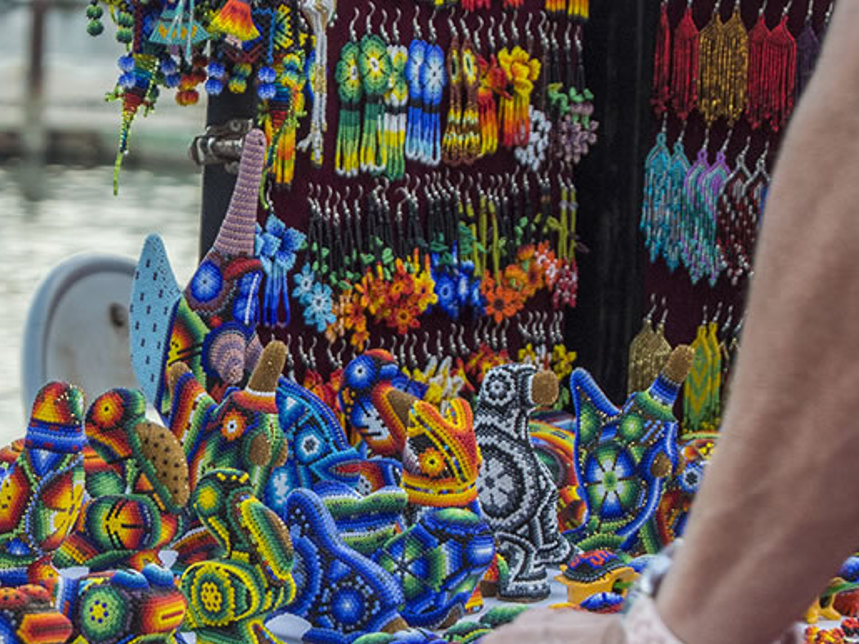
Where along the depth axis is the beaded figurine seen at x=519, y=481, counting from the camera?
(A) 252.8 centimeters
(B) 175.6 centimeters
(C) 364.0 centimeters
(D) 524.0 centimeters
B
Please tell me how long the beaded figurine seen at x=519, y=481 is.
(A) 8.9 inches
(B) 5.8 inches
B
